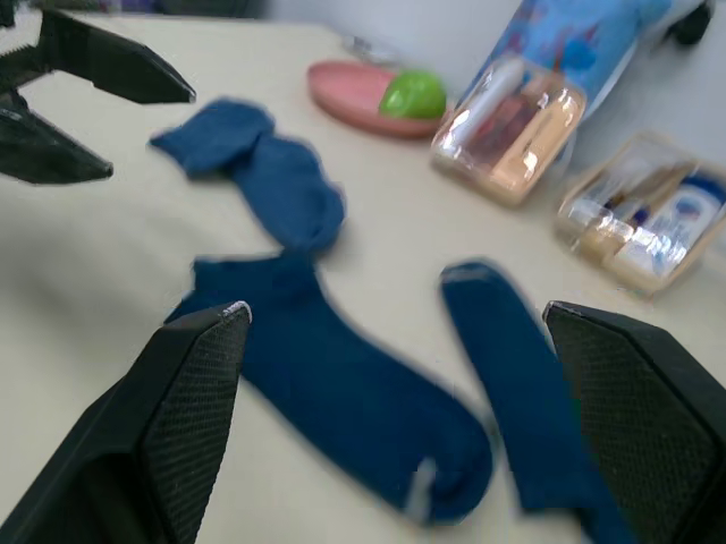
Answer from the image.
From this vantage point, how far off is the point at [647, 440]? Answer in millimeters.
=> 67 millimeters.
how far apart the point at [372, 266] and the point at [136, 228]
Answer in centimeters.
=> 16.1 centimeters.
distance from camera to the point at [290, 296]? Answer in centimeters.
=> 26.9 centimeters.
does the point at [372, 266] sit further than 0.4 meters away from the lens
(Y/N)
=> N.
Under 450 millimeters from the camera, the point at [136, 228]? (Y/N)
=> Y.
